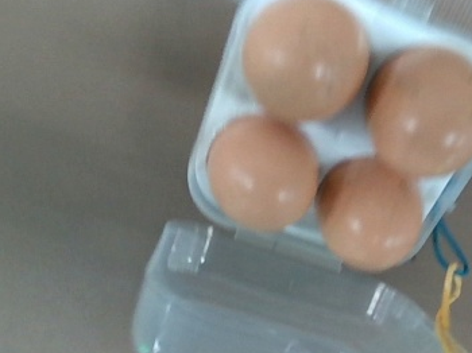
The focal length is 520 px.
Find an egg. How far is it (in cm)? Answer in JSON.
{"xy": [308, 45], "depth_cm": 17.0}
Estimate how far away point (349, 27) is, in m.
0.173
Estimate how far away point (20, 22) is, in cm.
20.3
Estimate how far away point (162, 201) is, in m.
0.250
